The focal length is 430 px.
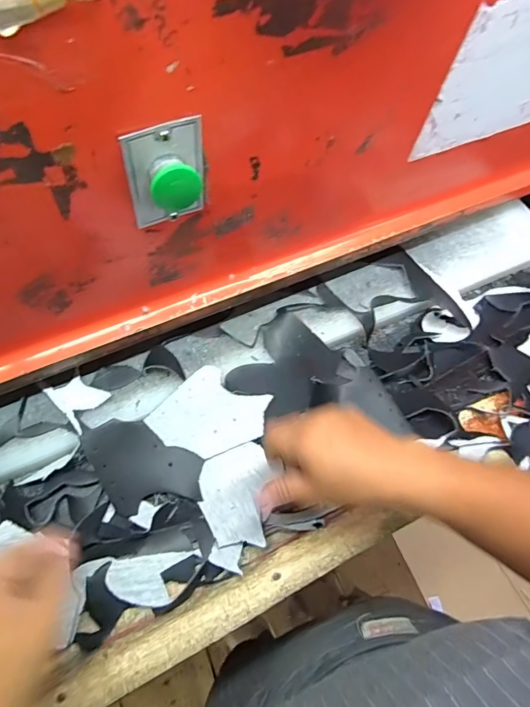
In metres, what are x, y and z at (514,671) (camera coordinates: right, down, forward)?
(0.126, 0.161, 0.223)

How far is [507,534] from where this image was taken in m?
0.320

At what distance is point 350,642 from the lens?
44.3 cm

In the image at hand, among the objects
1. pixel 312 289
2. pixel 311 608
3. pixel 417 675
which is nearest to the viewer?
pixel 417 675

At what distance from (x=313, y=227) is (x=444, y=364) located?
26.3 centimetres

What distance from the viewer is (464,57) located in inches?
14.95

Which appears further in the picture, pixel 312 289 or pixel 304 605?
pixel 304 605

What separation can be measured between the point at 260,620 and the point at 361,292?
93.6cm

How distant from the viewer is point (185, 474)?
0.477 m

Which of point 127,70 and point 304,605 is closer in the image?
point 127,70

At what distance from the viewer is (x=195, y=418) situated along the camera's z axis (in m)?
0.490

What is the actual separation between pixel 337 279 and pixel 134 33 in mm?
406

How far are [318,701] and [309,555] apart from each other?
0.506 ft

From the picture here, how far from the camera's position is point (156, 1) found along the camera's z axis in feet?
0.752

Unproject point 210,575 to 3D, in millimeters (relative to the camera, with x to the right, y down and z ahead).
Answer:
(-55, 222, 427)

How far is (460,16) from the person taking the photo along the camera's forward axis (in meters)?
0.360

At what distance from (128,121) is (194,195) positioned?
0.069 meters

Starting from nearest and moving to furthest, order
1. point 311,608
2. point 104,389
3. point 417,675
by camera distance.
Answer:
point 417,675, point 104,389, point 311,608

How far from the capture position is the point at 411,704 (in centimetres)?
22.3

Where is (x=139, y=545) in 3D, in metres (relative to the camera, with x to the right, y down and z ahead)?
(-0.128, 0.195, 0.430)

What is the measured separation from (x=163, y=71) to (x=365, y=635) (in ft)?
1.735

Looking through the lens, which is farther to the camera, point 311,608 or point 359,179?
point 311,608

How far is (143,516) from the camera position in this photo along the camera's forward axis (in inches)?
17.69
